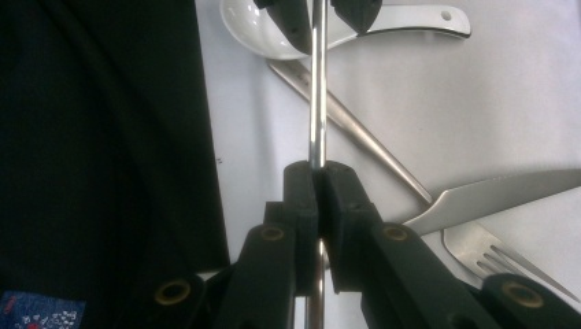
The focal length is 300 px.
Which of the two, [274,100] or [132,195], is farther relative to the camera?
[132,195]

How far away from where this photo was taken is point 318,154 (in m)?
0.093

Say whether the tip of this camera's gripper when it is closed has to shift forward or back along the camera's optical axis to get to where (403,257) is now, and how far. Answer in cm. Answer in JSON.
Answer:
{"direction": "back", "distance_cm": 5.4}

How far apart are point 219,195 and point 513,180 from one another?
15.7 centimetres

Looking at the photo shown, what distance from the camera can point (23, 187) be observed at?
17.2 cm

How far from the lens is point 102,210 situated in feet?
0.637

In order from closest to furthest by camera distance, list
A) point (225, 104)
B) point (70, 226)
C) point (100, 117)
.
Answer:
1. point (225, 104)
2. point (70, 226)
3. point (100, 117)

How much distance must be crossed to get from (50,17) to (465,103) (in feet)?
0.879

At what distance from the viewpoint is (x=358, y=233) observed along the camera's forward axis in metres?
0.071

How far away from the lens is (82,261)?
18.3 centimetres

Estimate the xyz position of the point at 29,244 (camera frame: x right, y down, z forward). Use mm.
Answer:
(-150, 46, 170)

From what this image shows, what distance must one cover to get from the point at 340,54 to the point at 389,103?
0.124ft

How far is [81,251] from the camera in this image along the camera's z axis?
18.3cm

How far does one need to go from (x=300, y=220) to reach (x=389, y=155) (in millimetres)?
101

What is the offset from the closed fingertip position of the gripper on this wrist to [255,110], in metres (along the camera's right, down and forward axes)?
(-0.027, -0.035, 0.044)

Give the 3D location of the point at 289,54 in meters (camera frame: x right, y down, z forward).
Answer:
(0.000, -0.053, 0.142)

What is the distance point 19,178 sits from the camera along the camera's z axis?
0.564 ft

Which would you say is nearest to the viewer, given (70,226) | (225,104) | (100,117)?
(225,104)

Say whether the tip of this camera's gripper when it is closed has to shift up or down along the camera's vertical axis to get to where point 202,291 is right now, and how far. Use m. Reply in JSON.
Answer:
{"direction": "down", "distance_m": 0.017}

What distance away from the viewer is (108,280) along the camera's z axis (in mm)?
193

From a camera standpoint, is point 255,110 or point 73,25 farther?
point 73,25

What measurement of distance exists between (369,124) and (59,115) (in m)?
0.192

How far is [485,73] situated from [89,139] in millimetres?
247

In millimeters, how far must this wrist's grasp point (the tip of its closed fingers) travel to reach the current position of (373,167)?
59

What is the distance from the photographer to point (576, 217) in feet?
0.551

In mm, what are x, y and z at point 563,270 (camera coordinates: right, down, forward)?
(153, 60, 166)
